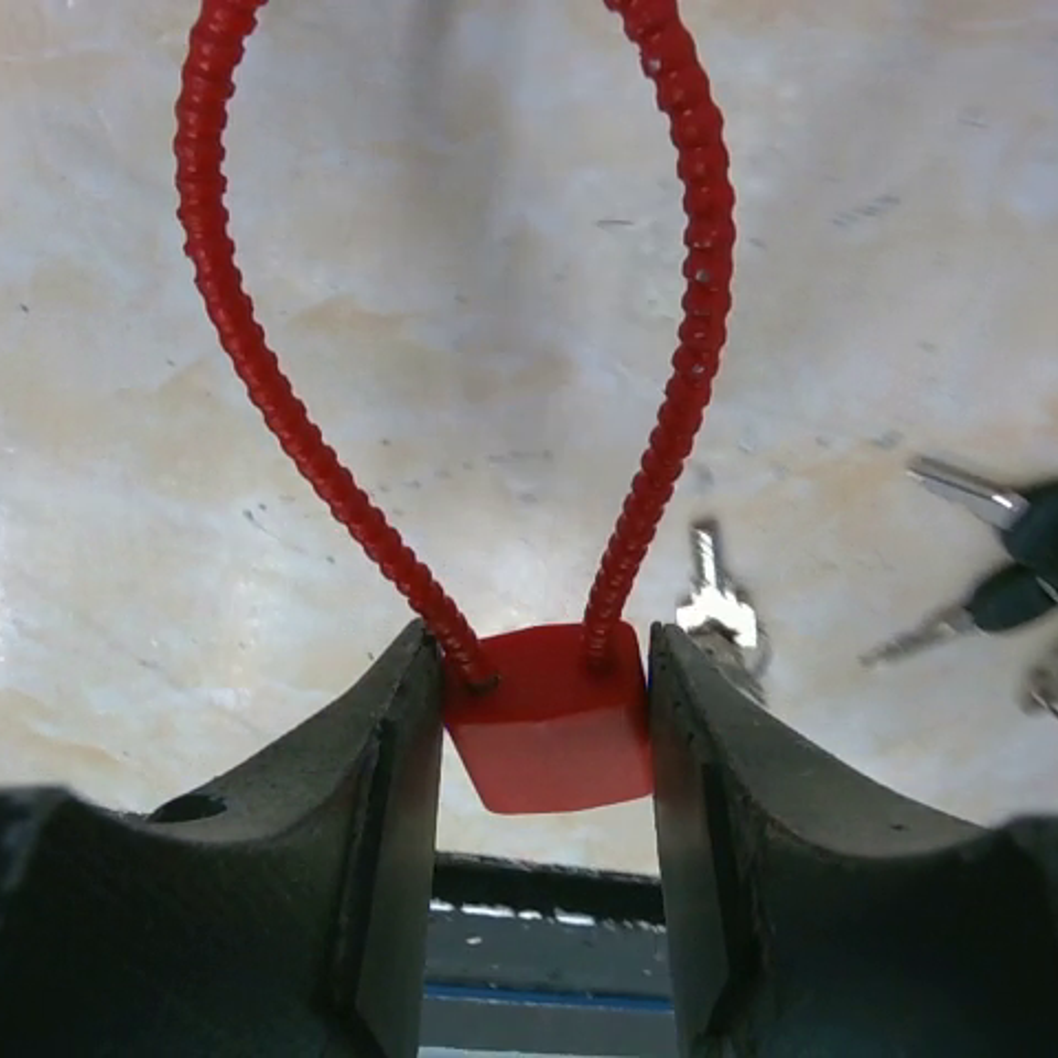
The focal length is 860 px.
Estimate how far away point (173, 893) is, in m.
0.046
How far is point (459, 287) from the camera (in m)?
0.159
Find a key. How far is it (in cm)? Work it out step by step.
Location: (1010, 596)
Edge pixels: (873, 667), (1042, 582)
Size in the image = sqrt((1042 - 873)^2 + (667 - 582)^2) = 189 px
Physical size: about 4.8 cm
Depth = focal length * physical size / size in the image = 860 * 4.8 / 189 = 21.8 cm
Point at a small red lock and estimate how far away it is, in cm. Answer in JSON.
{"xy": [556, 739], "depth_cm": 14.1}
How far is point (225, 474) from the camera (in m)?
0.182
